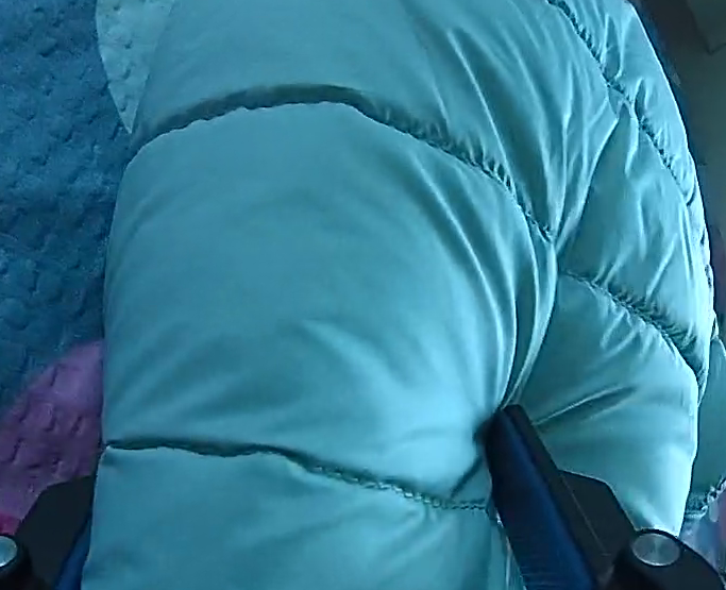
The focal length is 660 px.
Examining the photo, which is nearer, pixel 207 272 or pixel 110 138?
pixel 207 272

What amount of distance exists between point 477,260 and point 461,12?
0.147 ft

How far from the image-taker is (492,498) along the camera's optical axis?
0.109m

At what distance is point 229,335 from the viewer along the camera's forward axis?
91 mm

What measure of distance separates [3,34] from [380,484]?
0.339ft

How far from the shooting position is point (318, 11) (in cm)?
10.5

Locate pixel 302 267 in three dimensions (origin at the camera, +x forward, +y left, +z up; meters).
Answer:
(0.093, 0.009, 0.004)

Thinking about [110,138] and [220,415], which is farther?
[110,138]

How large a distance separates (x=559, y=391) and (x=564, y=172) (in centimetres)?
4.0

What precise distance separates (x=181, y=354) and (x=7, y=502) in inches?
1.66

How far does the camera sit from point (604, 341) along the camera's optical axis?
118 millimetres

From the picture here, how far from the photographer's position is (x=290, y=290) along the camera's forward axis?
0.092 m

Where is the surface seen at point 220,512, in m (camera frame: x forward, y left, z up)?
(0.082, 0.018, -0.029)

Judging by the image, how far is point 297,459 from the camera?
0.280 ft

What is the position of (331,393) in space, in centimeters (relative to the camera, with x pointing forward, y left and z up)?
(8.9, 0.4, -1.4)

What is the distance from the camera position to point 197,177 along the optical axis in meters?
0.099

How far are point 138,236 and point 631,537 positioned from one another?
3.49 inches

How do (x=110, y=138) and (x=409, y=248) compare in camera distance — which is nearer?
(x=409, y=248)

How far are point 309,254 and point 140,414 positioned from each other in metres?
0.034

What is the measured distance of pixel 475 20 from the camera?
10.9 cm

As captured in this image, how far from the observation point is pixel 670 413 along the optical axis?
122mm
